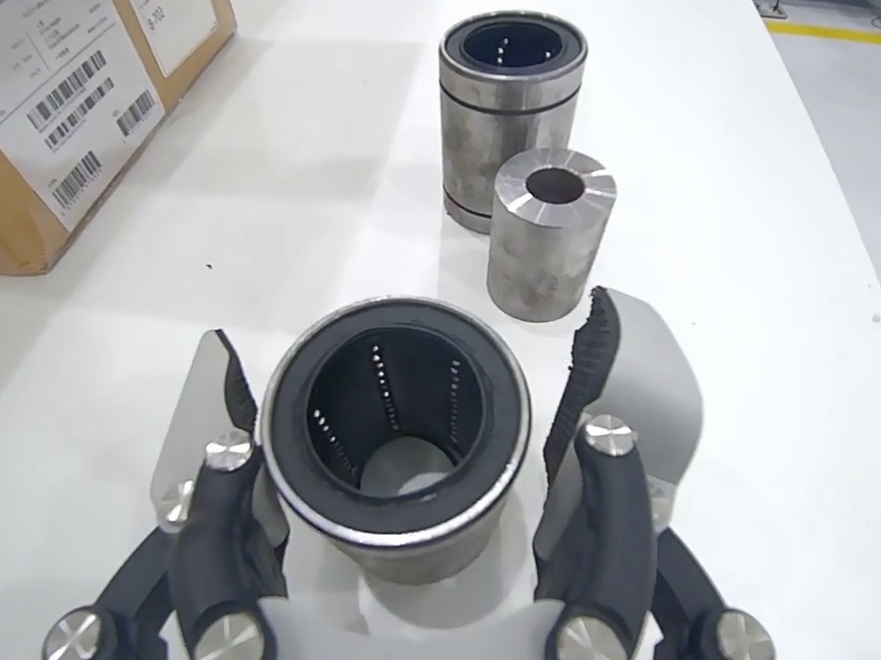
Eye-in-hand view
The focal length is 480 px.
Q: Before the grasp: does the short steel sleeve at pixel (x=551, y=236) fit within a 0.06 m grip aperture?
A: Yes.
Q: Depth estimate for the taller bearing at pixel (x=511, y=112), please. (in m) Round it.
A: 0.16 m.
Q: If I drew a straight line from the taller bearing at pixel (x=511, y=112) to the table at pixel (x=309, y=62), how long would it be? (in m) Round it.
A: 0.21 m.
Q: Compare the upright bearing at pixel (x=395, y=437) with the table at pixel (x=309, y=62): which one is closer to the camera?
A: The upright bearing.
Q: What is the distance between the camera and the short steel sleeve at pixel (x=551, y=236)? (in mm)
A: 144 mm.
